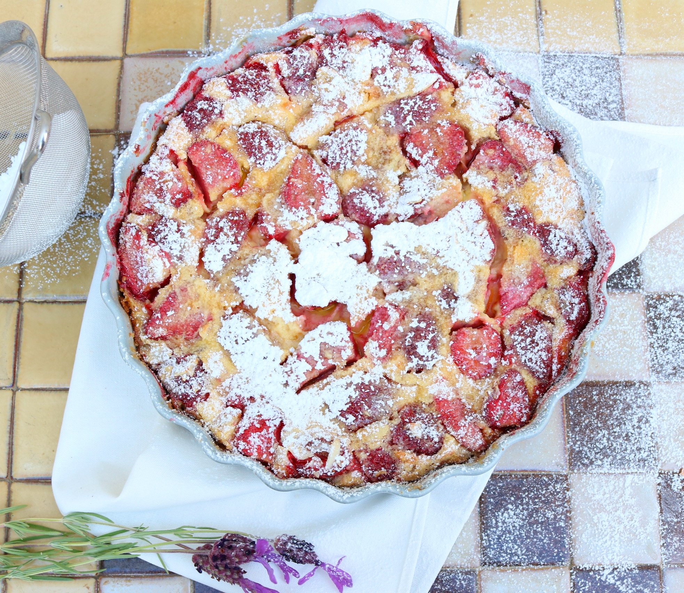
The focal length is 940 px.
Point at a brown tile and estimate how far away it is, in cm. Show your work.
Location: (525, 520)
Edge pixels: (508, 565), (542, 475)
Size in the image = √((542 - 508)² + (565 - 475)²) = 96 px
Actual size ≈ 5.6 cm
Depth = focal length · actual size / size in the image = 940 · 5.6 / 96 = 54.8 cm
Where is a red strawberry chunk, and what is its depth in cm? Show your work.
Location: (531, 346)
Edge pixels: (522, 316), (543, 384)
Size in the image = √((543 - 522)² + (384 - 316)²) = 71 px
Actual size ≈ 3.6 cm
Depth = focal length · actual size / size in the image = 940 · 3.6 / 71 = 47.7 cm
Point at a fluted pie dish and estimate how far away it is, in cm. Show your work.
Location: (357, 254)
Edge pixels: (107, 210), (603, 306)
Size in the image = √((603 - 107)² + (306 - 210)²) = 505 px
Actual size ≈ 26.0 cm
Depth = focal length · actual size / size in the image = 940 · 26.0 / 505 = 48.4 cm
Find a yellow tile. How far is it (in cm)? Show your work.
Location: (36, 432)
Edge pixels: (29, 476), (43, 391)
Size in the image = √((43 - 29)² + (476 - 391)²) = 86 px
Actual size ≈ 5.1 cm
Depth = focal length · actual size / size in the image = 940 · 5.1 / 86 = 55.7 cm
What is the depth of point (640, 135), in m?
0.550
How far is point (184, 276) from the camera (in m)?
0.487
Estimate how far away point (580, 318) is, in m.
0.485
